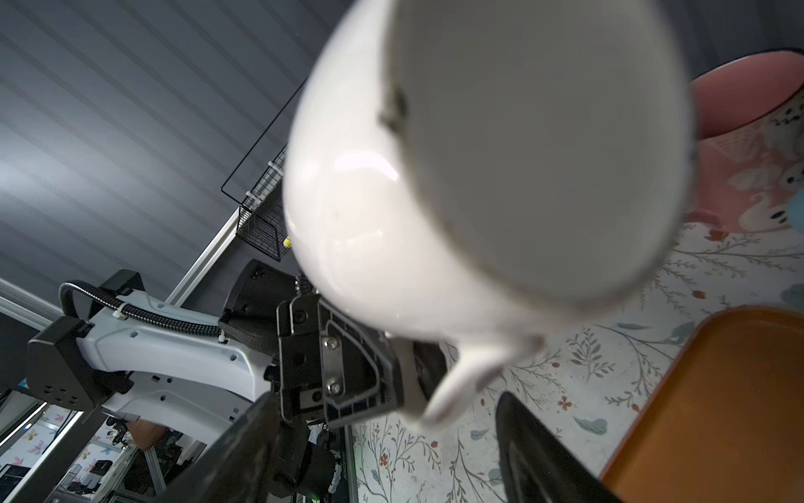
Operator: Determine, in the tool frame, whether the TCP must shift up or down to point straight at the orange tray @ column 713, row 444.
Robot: down
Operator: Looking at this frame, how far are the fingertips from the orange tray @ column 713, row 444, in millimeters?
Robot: 271
